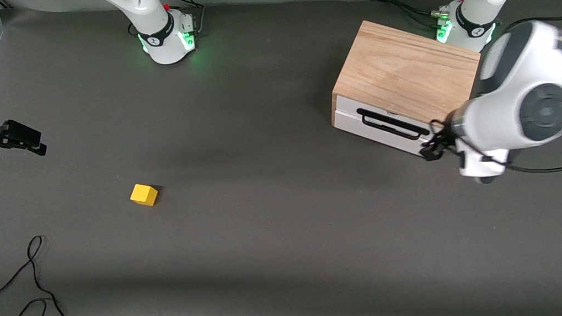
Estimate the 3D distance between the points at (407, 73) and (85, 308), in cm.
109.0
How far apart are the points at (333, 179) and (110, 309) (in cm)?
72.3
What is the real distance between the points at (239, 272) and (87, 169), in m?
0.600
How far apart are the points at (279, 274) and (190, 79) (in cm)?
72.4
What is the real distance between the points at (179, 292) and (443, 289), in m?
0.724
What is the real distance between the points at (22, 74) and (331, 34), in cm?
111.2
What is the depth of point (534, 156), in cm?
108.6
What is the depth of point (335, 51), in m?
1.247
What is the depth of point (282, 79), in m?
1.217
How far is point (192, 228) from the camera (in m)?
1.059
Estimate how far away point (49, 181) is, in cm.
113.2
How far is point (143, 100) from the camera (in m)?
1.222
